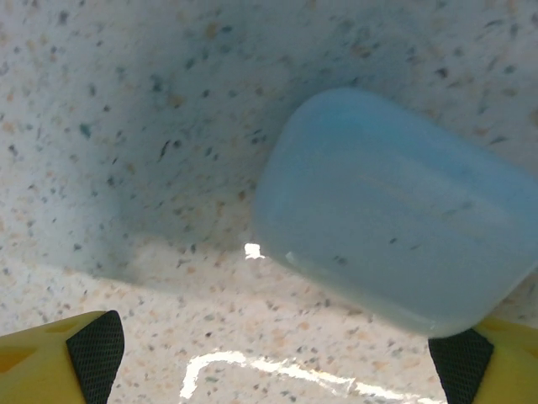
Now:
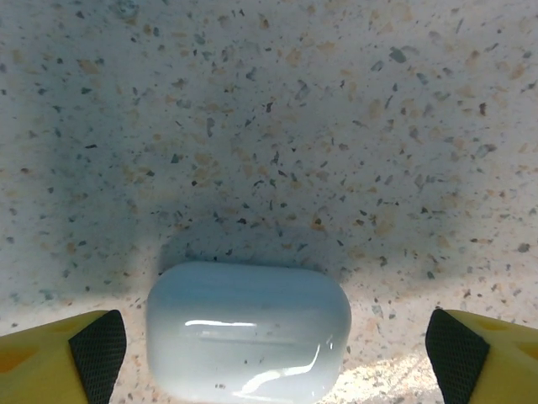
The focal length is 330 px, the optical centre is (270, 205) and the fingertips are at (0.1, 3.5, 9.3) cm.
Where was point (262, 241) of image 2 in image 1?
[451, 113]
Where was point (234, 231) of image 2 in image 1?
[422, 84]
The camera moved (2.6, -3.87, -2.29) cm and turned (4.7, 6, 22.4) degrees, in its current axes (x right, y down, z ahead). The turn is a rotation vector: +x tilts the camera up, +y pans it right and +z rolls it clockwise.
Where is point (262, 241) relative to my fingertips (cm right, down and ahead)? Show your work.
Same point in image 1: (451, 113)
Lens distortion: small
With the camera's turn undone = (451, 113) rotated by (-4.7, -6, -22.4) degrees = (366, 93)
Shift in y = 93 - 241 = -148 px
Pixels from centre = 93 - 205 = -112 px
Depth = (focal length * move down - pixels from centre * move ahead) / shift = (330 * (-3.87) - (-112) * (-2.29)) / (-148) = (-1277.1 - 256.48) / (-148) = -1533.58 / (-148) = 10.4 cm
Right of the camera = (x - centre x) * depth / focal length = (262 - 270) * 10.4 / 330 = -0.3 cm
Down from the camera = (y - centre y) * depth / focal length = (241 - 205) * 10.4 / 330 = 1.1 cm
From the fingertips = (right, down, depth) - fingertips = (-0.3, 1.1, 10.4) - (0.1, 3.5, 9.3) = (-0.4, -2.4, 1.1) cm
Would closing now pinch that exact spot? no
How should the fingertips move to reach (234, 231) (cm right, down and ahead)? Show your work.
Same point in image 1: (422, 84)
Lens distortion: small
With the camera's turn undone = (422, 84) rotated by (-4.7, -6, -22.4) degrees = (331, 78)
Shift in y = 78 - 231 = -153 px
Pixels from centre = 78 - 205 = -127 px
Depth = (focal length * move down - pixels from centre * move ahead) / shift = (330 * (-3.87) - (-127) * (-2.29)) / (-153) = (-1277.1 - 290.83) / (-153) = -1567.93 / (-153) = 10.2 cm
Right of the camera = (x - centre x) * depth / focal length = (234 - 270) * 10.2 / 330 = -1.1 cm
Down from the camera = (y - centre y) * depth / focal length = (231 - 205) * 10.2 / 330 = 0.8 cm
From the fingertips = (right, down, depth) - fingertips = (-1.1, 0.8, 10.2) - (0.1, 3.5, 9.3) = (-1.2, -2.7, 0.9) cm
Would closing now pinch that exact spot? no
